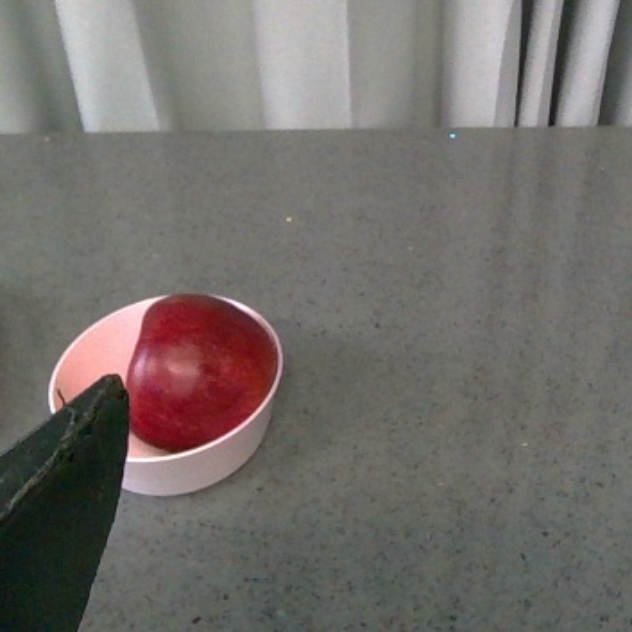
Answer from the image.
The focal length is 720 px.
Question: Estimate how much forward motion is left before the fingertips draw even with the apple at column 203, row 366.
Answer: 195 millimetres

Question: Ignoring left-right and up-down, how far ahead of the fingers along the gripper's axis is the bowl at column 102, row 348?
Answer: 251 millimetres

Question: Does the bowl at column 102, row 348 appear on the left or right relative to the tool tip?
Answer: left

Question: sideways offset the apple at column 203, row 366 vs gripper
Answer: 88 millimetres to the left

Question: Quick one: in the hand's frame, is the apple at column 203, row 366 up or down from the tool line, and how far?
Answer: 161 millimetres down

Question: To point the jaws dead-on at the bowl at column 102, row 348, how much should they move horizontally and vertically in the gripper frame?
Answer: 162 millimetres to the left, then 196 millimetres down

